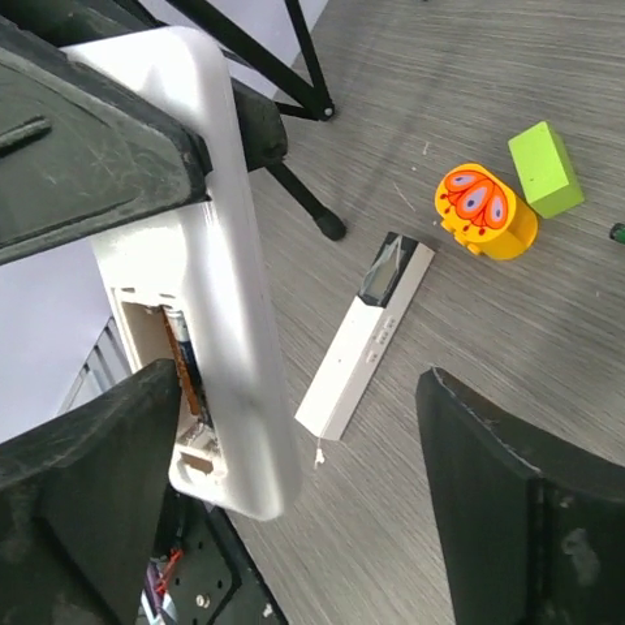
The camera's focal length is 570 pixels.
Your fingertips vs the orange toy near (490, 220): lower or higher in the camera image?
Lower
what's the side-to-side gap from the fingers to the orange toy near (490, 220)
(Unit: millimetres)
Right by 110 mm
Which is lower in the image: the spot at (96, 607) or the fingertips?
The spot at (96, 607)
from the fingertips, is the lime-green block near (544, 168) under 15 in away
Yep
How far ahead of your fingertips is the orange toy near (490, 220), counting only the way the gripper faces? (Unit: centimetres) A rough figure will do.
Approx. 17 cm
